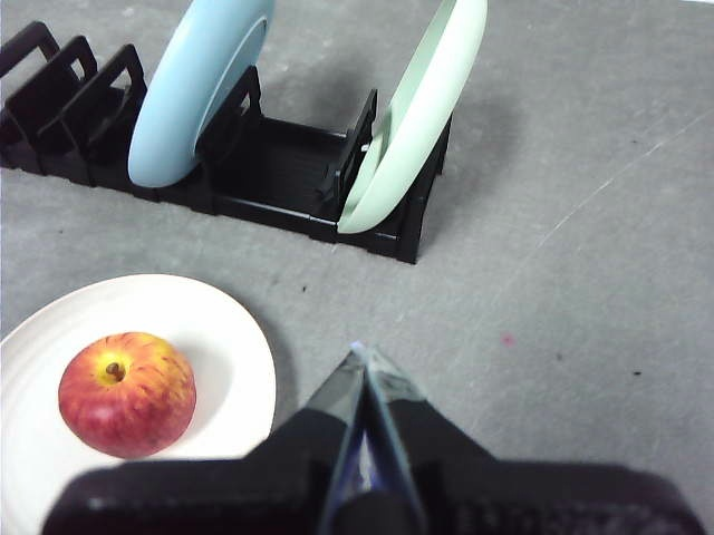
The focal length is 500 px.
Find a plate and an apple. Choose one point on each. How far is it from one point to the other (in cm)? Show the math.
Plate: pixel (224, 357), depth ≈ 35.2 cm
Apple: pixel (126, 392), depth ≈ 27.3 cm
Difference across the image ≈ 3.1 cm
Depth difference = 35.2 − 27.3 = 7.9 cm
Total distance = √(difference across the image² + depth difference²) = √(3.1² + 7.9²) = 8.5 cm
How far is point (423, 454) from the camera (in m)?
0.080
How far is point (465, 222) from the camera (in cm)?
43.0
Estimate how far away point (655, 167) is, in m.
0.466
